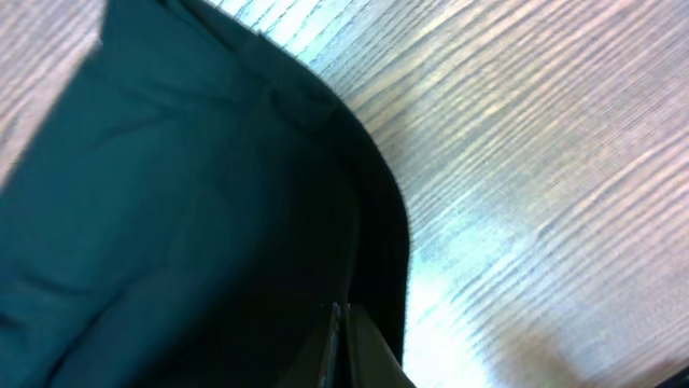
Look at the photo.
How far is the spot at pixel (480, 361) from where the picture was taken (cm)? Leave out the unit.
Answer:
28.7
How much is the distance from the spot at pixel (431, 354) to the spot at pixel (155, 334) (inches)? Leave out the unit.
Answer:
8.2
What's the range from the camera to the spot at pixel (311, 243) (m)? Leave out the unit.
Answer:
0.235
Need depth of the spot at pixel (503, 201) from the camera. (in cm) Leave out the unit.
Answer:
24.6
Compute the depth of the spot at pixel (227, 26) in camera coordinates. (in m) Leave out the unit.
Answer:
0.199
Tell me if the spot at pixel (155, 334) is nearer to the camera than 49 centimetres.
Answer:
yes
